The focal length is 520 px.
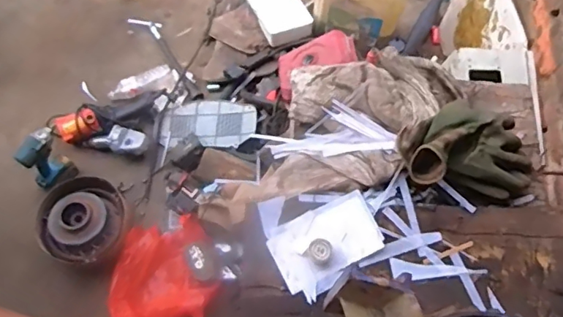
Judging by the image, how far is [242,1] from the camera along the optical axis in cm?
191.3

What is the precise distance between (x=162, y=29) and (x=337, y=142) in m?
1.29

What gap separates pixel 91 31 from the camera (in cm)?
191.9

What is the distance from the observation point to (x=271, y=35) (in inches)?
69.01

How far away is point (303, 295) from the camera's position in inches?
27.78

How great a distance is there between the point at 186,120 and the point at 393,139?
107.8cm

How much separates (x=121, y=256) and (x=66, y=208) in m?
0.21

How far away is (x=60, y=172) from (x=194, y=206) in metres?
0.44

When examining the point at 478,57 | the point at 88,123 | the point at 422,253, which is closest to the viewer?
the point at 422,253

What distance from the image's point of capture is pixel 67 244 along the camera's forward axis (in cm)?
147.7

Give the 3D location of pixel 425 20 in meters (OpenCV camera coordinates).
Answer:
(0.524, -0.503, 1.893)

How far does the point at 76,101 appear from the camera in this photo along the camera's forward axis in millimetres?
1788

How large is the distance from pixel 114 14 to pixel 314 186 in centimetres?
148.8

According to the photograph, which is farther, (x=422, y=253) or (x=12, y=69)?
(x=12, y=69)

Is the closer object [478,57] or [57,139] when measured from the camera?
[478,57]

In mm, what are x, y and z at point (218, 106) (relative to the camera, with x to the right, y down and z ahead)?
(-206, -173, 1711)

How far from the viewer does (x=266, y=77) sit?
5.738 ft

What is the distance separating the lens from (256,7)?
185.0 centimetres

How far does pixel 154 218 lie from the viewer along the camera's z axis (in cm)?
161.1

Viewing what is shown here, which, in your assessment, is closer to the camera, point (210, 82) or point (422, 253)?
point (422, 253)

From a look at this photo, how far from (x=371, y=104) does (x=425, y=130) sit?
0.09 meters

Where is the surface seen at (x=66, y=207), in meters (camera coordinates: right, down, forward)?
(-0.623, 0.143, 1.496)

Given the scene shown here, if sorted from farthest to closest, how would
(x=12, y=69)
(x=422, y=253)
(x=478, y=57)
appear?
(x=12, y=69)
(x=478, y=57)
(x=422, y=253)
